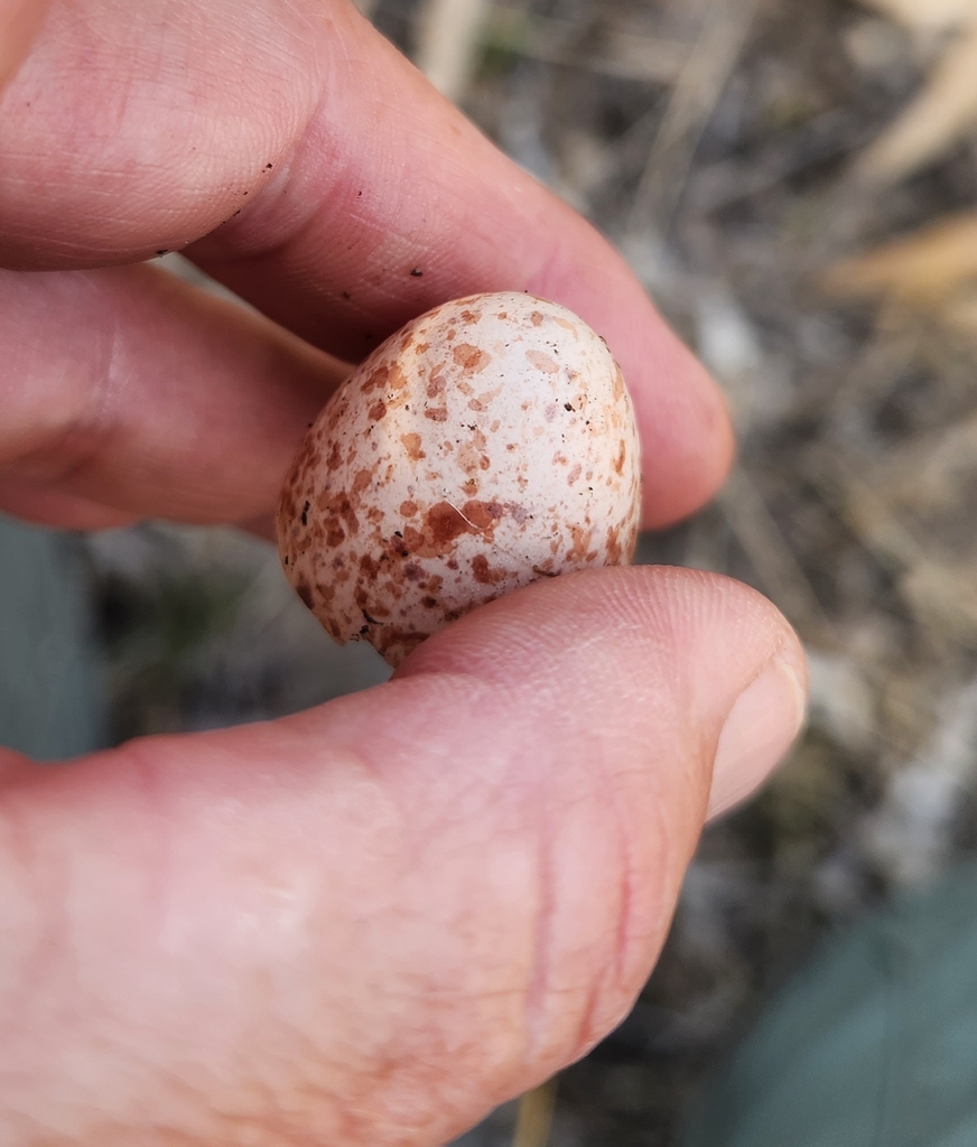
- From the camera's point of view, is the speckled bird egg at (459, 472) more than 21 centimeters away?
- No.
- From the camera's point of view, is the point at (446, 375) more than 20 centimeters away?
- No.
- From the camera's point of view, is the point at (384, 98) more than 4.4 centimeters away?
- Yes.
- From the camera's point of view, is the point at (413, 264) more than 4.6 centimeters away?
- Yes.
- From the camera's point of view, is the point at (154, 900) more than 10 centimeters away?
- No.
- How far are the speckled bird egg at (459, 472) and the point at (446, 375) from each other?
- Around 0.5 centimeters.
